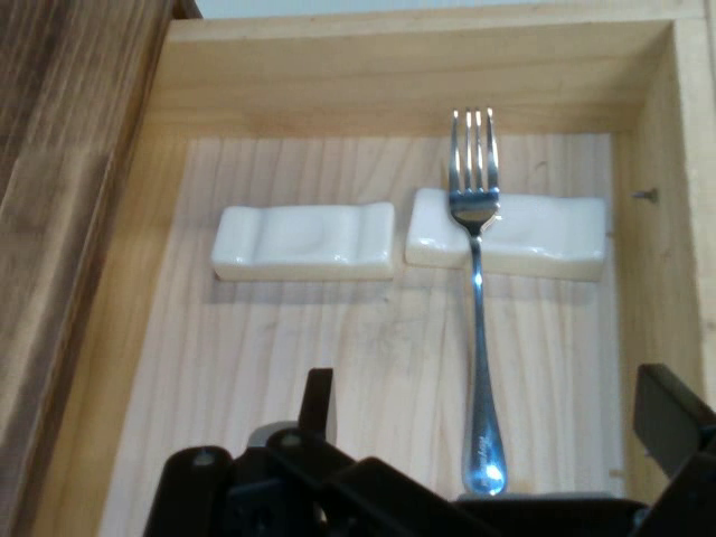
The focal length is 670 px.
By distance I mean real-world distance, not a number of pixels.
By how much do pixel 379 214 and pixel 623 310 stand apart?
140 millimetres

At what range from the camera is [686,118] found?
29.4 centimetres

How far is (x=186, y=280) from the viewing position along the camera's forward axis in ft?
1.34

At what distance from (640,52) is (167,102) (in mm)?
269

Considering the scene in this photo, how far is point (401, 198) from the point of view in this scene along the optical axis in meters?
0.41

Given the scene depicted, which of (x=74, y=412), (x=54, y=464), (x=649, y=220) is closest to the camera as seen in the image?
(x=54, y=464)

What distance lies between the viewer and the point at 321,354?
0.38m

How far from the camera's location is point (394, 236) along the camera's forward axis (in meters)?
0.39

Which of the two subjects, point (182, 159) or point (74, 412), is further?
point (182, 159)

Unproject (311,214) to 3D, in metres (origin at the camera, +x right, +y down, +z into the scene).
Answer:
(-0.027, -0.031, 0.392)

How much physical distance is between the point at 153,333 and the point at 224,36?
17.3 cm

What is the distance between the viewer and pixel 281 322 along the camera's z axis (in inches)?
15.24

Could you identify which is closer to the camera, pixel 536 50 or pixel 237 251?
pixel 536 50

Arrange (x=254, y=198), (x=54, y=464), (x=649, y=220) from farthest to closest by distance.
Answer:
(x=254, y=198)
(x=649, y=220)
(x=54, y=464)

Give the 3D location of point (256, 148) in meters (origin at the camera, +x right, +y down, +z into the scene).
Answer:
(-0.066, -0.078, 0.439)

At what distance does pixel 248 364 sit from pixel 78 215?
126 millimetres

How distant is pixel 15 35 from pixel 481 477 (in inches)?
13.02

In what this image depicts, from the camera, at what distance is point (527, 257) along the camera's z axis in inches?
14.17

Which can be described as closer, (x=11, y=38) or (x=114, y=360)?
(x=11, y=38)

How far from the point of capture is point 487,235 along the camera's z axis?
0.36 metres

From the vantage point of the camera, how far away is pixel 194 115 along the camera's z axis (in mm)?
427

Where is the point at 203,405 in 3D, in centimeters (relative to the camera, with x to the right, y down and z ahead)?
(-8.6, 7.6, 37.5)

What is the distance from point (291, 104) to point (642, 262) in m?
0.21
